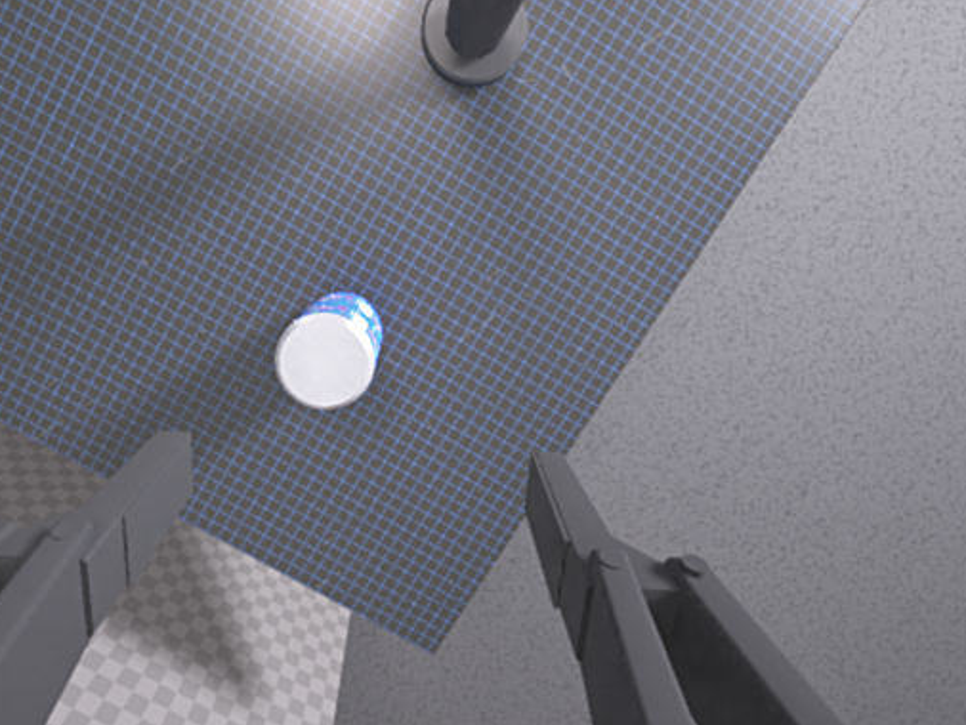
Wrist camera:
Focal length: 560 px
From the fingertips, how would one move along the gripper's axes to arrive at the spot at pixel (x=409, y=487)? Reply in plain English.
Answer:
9 millimeters right, 243 millimeters down and 354 millimeters forward to get there.
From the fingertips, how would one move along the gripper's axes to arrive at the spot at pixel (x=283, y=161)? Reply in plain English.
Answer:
104 millimeters left, 65 millimeters up and 390 millimeters forward to get there.
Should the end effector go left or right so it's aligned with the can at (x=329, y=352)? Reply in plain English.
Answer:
It's left for the can at (x=329, y=352).
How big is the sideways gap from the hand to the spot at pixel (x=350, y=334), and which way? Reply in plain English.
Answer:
Something like 34 millimeters left.
